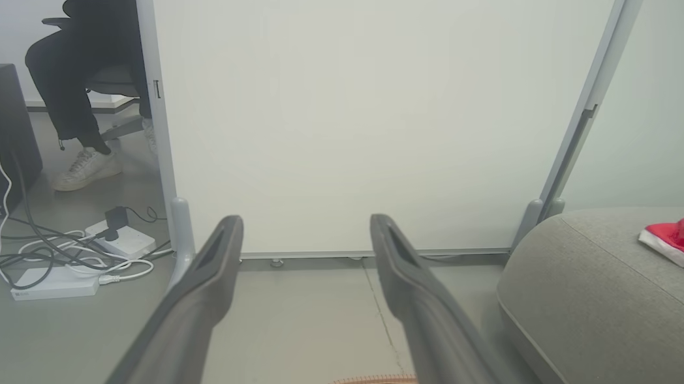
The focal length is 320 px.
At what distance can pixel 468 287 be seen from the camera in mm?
925

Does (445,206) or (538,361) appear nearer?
(538,361)

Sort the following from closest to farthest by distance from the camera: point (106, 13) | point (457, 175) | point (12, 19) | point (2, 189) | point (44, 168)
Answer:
point (457, 175)
point (2, 189)
point (106, 13)
point (44, 168)
point (12, 19)

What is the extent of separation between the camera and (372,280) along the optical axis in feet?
2.954

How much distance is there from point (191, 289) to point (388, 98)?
69.5 cm

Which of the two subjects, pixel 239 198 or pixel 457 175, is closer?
pixel 239 198

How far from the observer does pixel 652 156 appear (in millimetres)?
936

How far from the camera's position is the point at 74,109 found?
43.65 inches

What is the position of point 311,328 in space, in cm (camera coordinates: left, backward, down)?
(7.0, -72.7, 31.7)

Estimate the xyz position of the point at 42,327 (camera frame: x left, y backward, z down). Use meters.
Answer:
(0.663, -0.617, 0.302)

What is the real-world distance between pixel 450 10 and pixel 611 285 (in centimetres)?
56.4

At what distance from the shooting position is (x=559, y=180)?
0.919 metres

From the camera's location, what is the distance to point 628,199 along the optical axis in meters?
1.000

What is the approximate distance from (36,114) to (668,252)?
9.789 ft

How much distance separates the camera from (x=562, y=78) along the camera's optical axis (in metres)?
0.782

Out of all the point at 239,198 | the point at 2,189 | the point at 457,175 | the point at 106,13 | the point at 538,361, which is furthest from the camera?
the point at 106,13

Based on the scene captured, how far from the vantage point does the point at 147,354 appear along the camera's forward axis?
5.7cm

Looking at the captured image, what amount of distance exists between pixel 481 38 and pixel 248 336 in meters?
0.817

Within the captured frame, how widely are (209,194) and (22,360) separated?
50.2cm

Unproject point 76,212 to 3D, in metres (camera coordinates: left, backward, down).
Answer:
(0.953, -1.046, 0.074)

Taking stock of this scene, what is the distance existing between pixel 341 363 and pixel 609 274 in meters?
0.496

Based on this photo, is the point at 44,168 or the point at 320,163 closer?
the point at 320,163

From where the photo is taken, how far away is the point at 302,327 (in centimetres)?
72.6
